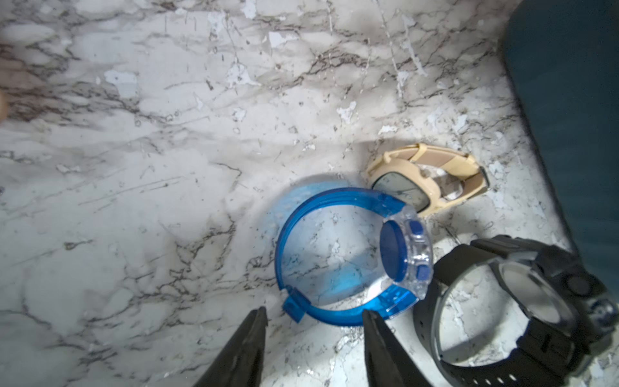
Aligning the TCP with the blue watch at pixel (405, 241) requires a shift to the right.
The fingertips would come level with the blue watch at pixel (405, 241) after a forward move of 2 cm.
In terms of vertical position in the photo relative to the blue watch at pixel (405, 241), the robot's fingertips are further down.
